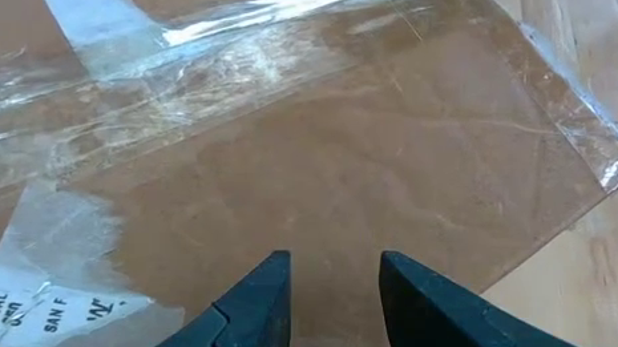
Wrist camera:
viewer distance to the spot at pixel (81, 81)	23.6 cm.
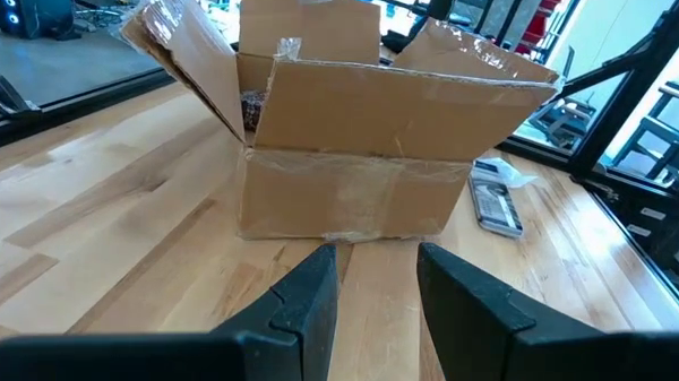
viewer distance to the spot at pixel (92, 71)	277.6 cm.
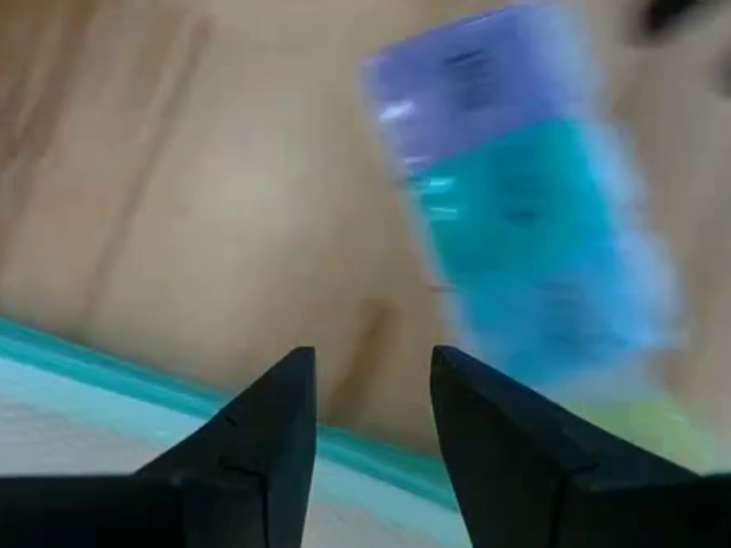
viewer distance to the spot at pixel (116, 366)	14.2 cm.
